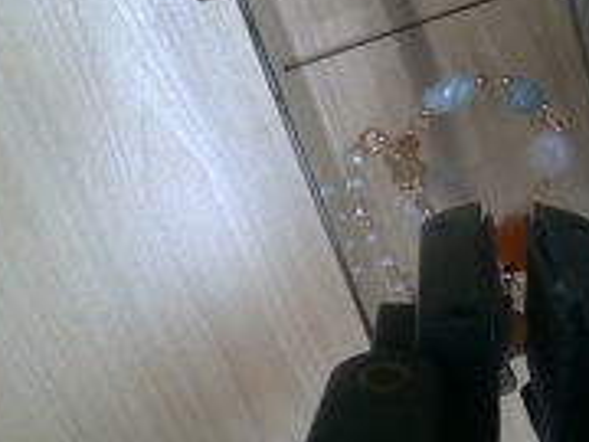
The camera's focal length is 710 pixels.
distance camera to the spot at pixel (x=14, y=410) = 11.0 inches
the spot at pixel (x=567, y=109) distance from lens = 9.0 inches
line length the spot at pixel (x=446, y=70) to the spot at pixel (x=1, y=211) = 6.2 inches
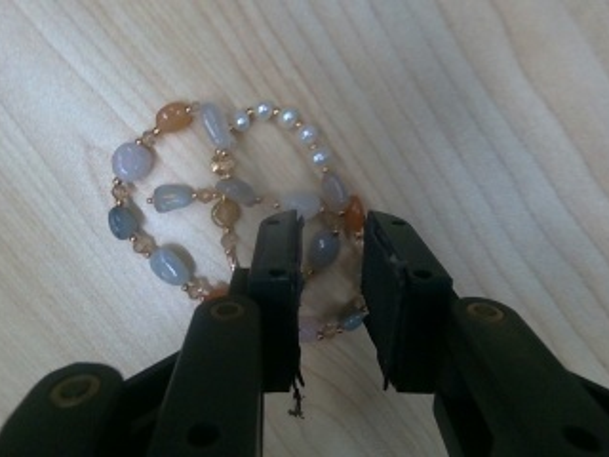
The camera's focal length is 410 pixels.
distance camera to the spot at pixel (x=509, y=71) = 4.8 inches
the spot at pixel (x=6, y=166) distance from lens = 4.4 inches
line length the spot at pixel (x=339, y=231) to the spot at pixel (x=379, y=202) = 0.6 inches
